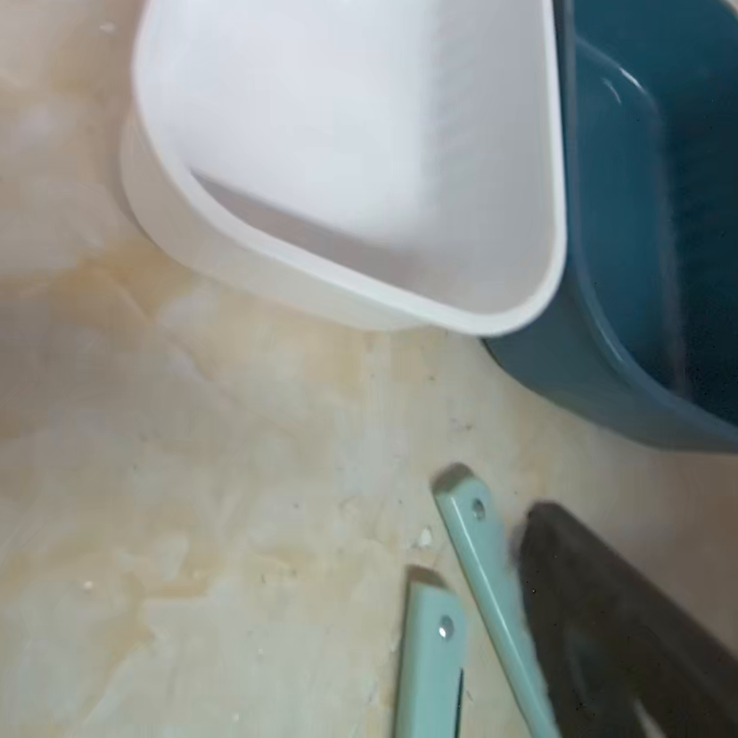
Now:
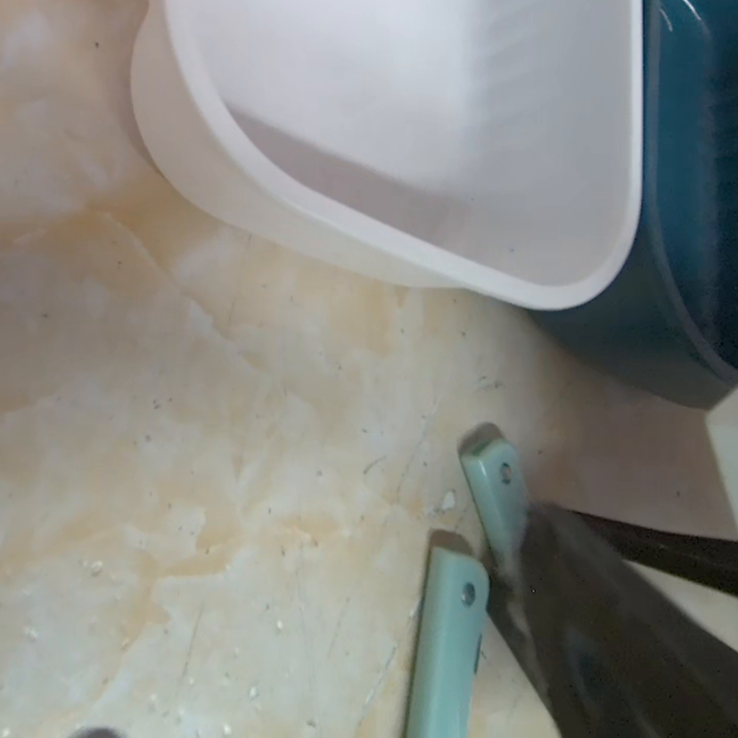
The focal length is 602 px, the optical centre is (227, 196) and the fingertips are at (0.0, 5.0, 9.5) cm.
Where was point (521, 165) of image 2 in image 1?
[468, 217]
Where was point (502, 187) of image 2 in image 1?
[451, 237]
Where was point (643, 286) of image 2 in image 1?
[577, 317]
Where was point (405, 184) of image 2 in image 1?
[365, 239]
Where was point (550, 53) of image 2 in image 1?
[487, 121]
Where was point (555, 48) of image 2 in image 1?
[491, 117]
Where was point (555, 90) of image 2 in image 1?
[493, 152]
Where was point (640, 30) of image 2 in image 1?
[557, 97]
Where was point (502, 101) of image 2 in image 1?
[451, 165]
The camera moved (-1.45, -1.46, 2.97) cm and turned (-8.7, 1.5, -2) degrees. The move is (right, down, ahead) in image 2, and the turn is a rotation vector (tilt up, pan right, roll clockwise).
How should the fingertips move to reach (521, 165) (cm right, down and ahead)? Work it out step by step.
In image 1: (468, 217)
Lens distortion: small
Corrected for the turn = (468, 217) rotated by (8.7, -1.5, 2) degrees = (452, 134)
Disparity in x = 452 - 521 = -69 px
Pixels from centre = 452 - 227 = 225 px
Depth = (focal length * move right - pixels from centre * move ahead) / disparity = (602 * (-1.45) - 225 * 2.97) / (-69) = (-872.9 - 668.25) / (-69) = -1541.15 / (-69) = 22.3 cm
Right of the camera = (x - centre x) * depth / focal length = (521 - 227) * 22.3 / 602 = 10.9 cm
Down from the camera = (y - centre y) * depth / focal length = (165 - 196) * 22.3 / 602 = -1.1 cm
Offset = (right, down, depth) - fingertips = (10.9, -1.1, 22.3) - (0.0, 5.0, 9.5) = (10.9, -6.1, 12.8) cm
Between the fingers? no
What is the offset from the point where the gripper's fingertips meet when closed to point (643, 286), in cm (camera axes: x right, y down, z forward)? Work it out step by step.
In image 1: (577, 317)
Lens distortion: small
Corrected for the turn = (577, 317) rotated by (8.7, -1.5, 2) degrees = (547, 234)
Disparity in x = 547 - 643 = -96 px
Pixels from centre = 547 - 227 = 320 px
Depth = (focal length * move right - pixels from centre * move ahead) / disparity = (602 * (-1.45) - 320 * 2.97) / (-96) = (-872.9 - 950.4) / (-96) = -1823.3 / (-96) = 19.0 cm
Right of the camera = (x - centre x) * depth / focal length = (643 - 227) * 19.0 / 602 = 13.1 cm
Down from the camera = (y - centre y) * depth / focal length = (286 - 196) * 19.0 / 602 = 2.8 cm
Offset = (right, down, depth) - fingertips = (13.1, 2.8, 19.0) - (0.0, 5.0, 9.5) = (13.1, -2.2, 9.5) cm
Between the fingers? no
